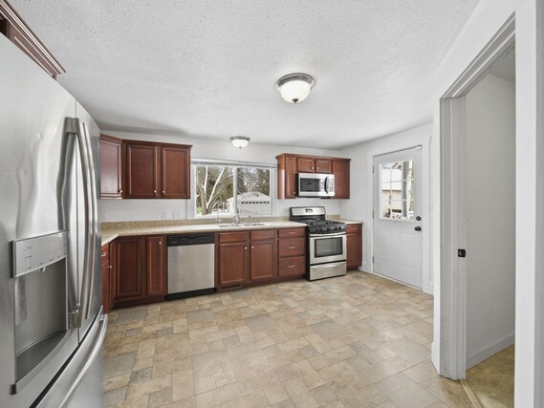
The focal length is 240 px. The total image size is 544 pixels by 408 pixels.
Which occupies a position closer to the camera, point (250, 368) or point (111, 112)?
point (250, 368)

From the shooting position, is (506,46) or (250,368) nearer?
(506,46)

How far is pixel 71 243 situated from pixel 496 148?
2.89m

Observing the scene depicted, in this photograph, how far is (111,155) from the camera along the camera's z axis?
2801mm

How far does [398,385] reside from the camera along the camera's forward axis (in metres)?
1.69

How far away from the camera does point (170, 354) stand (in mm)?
1963

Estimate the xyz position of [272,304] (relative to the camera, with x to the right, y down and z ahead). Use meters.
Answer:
(-0.01, 1.26, 2.95)

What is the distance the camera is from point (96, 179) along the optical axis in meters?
0.91

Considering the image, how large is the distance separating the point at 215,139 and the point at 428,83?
288cm

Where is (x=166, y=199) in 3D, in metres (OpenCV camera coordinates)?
(-1.60, -0.07, 3.48)

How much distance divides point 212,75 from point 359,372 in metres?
2.59

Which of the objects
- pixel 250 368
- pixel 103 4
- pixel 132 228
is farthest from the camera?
pixel 132 228

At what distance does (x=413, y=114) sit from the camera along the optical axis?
2.99m

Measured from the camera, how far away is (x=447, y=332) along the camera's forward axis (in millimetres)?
1766

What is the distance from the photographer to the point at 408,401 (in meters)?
1.56

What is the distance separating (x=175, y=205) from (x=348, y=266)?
3143 millimetres

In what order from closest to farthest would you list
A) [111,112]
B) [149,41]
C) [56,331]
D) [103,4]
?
[56,331] → [103,4] → [149,41] → [111,112]

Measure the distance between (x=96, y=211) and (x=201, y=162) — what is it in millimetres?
3074

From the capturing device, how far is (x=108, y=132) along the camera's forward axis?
10.7ft

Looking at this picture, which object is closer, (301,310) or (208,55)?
(208,55)

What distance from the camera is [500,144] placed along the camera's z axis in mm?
2067

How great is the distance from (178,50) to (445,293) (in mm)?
2543

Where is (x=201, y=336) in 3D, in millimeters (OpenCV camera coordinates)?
(-684, 1272, 2220)
